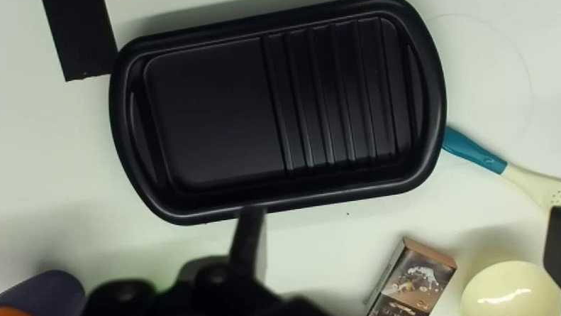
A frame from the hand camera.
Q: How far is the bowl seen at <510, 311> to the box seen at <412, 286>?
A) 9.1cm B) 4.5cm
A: A
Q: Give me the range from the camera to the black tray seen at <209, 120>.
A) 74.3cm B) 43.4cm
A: B
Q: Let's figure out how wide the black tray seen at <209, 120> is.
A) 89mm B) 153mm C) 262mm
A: B
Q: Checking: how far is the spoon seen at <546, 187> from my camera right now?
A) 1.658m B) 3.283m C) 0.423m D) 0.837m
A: C
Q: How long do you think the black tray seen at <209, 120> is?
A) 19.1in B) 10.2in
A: B
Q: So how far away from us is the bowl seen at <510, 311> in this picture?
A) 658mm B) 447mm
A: B
